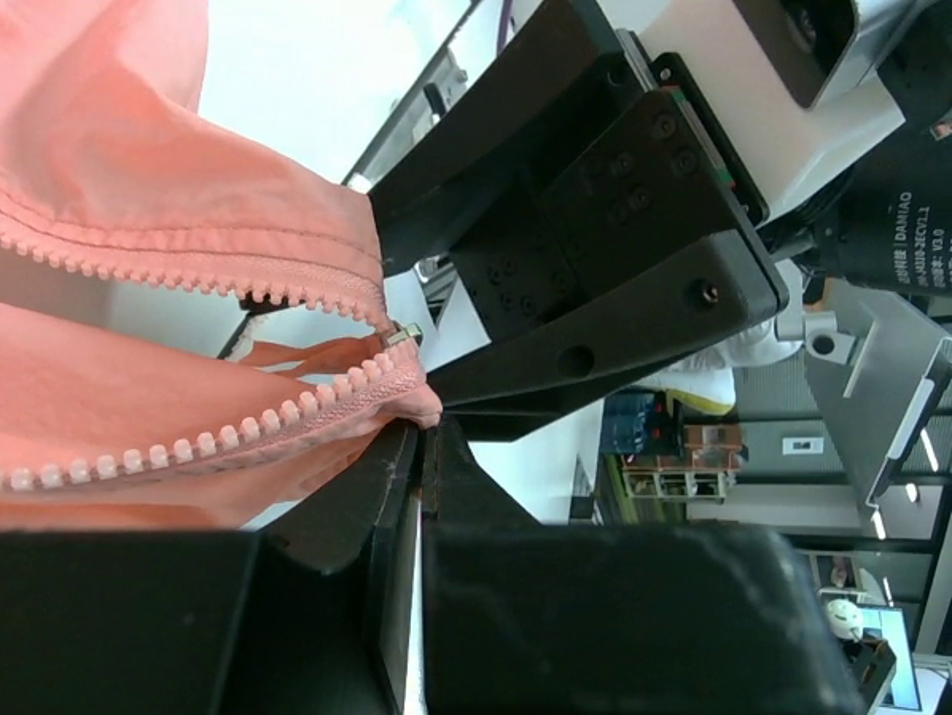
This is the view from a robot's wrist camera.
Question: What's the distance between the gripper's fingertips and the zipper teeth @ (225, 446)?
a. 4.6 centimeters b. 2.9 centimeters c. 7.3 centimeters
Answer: a. 4.6 centimeters

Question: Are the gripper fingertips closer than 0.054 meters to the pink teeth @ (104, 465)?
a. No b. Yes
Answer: a. No

